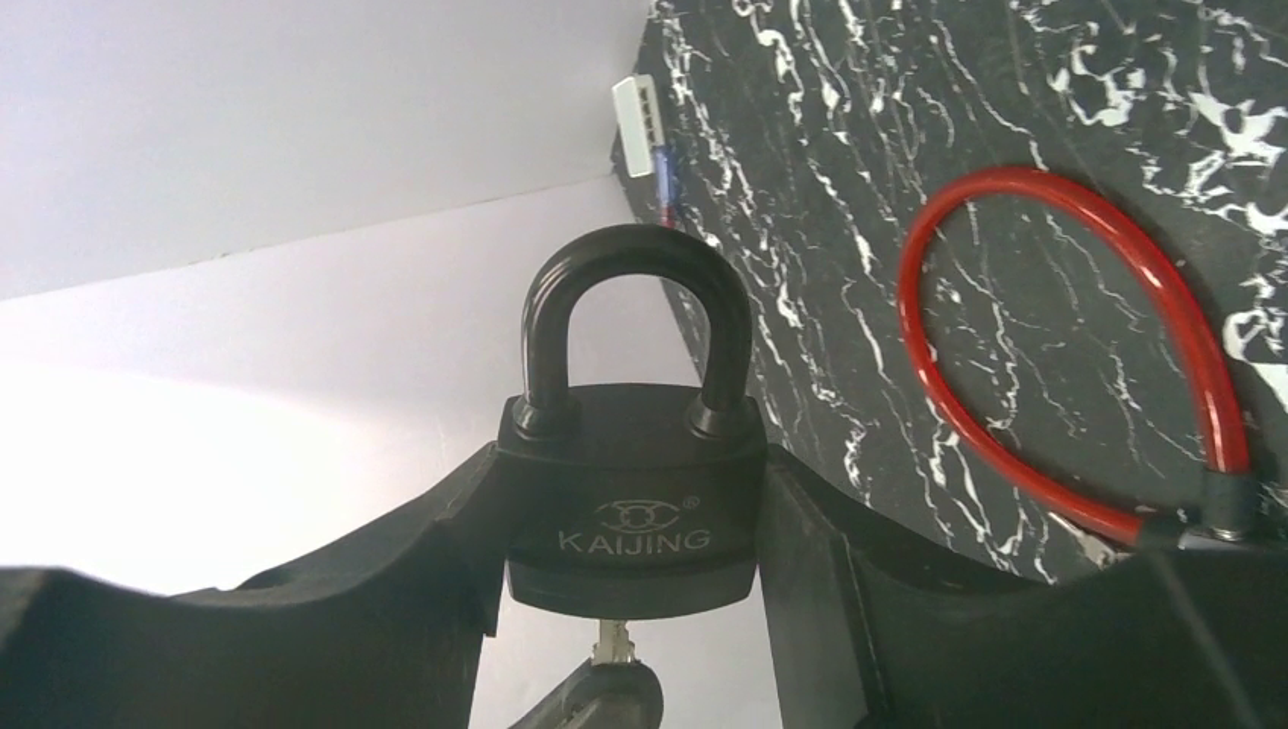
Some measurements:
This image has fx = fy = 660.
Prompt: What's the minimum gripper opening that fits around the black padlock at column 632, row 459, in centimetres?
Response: About 5.3 cm across.

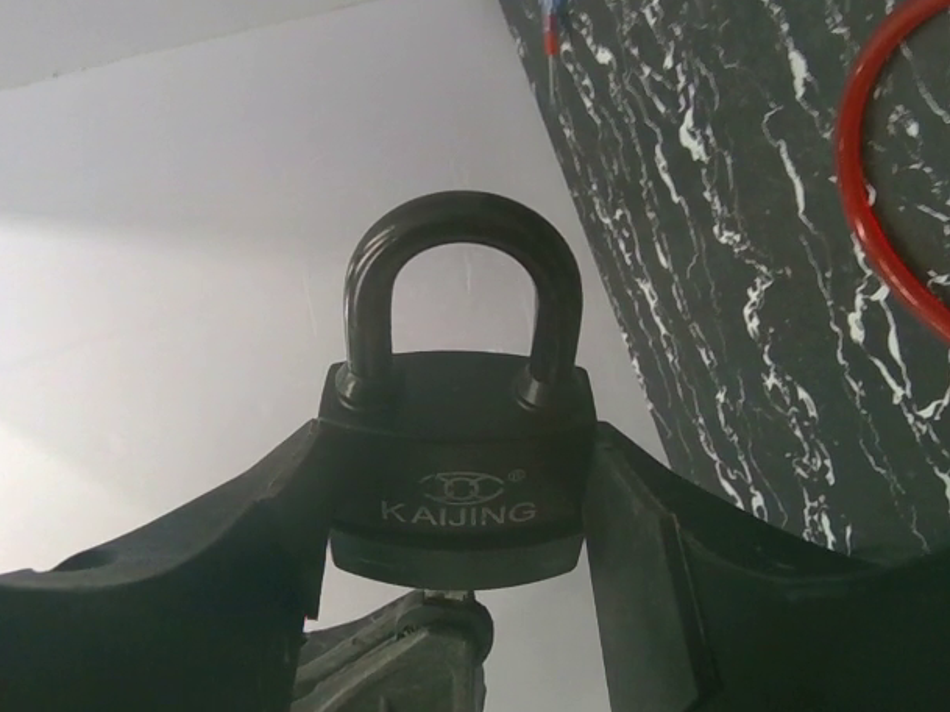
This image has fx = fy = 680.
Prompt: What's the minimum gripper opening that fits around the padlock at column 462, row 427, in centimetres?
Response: About 5.4 cm across.

